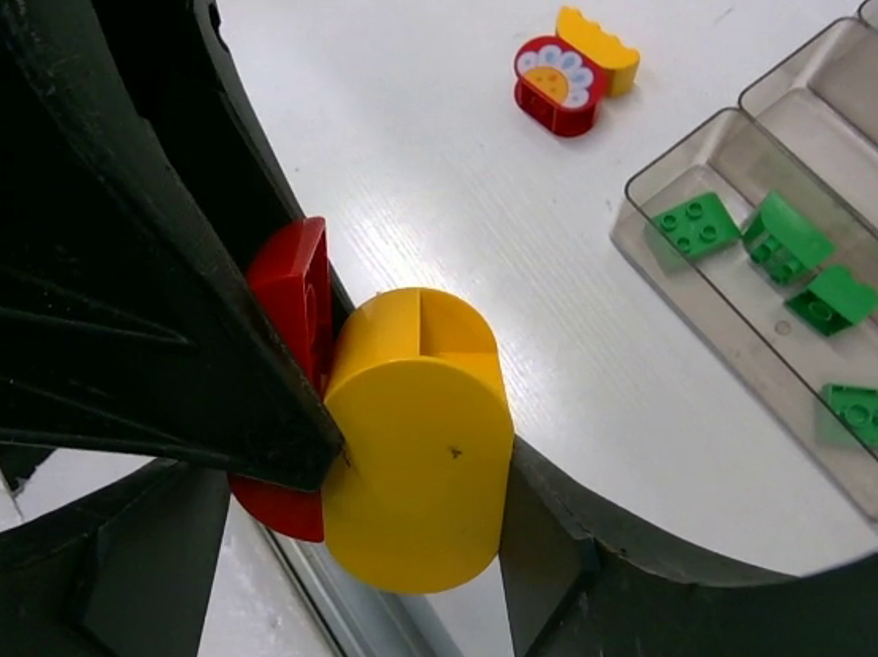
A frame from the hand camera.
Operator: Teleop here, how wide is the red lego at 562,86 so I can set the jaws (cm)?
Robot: Approximately 6.5 cm.
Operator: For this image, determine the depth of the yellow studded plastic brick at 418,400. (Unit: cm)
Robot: Approximately 11.6 cm.
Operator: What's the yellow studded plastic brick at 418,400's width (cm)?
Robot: Approximately 3.2 cm.
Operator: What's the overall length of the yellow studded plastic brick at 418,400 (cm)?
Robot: Approximately 6.6 cm.
